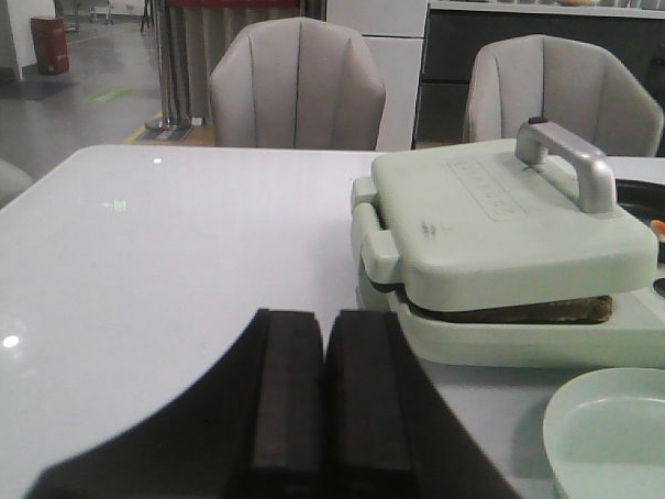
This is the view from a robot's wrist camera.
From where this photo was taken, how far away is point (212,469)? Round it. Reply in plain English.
From the viewpoint of this photo, point (212,469) is 0.07 meters away.

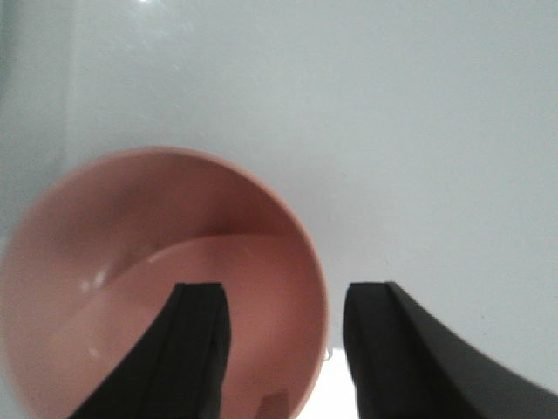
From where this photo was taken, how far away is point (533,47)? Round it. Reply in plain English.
From the viewpoint of this photo, point (533,47) is 0.26 meters away.

